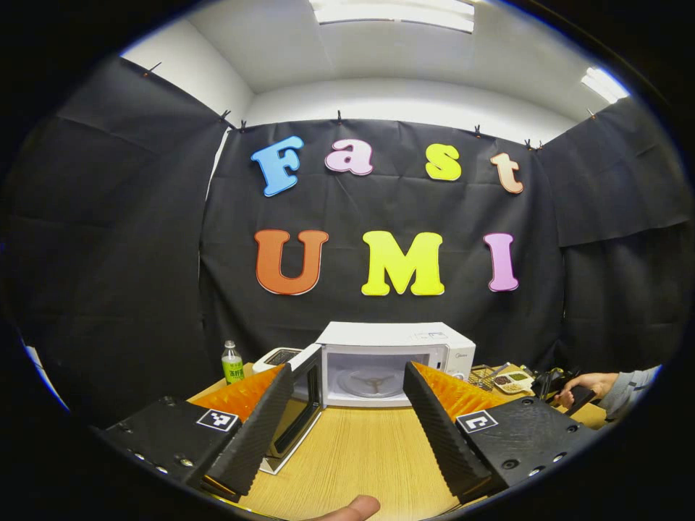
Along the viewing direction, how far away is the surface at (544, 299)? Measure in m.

0.790 metres.

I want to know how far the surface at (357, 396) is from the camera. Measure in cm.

50.8 centimetres.

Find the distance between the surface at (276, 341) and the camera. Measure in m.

0.846 metres.

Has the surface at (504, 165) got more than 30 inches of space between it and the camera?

Yes.

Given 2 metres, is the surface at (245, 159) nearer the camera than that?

Yes.

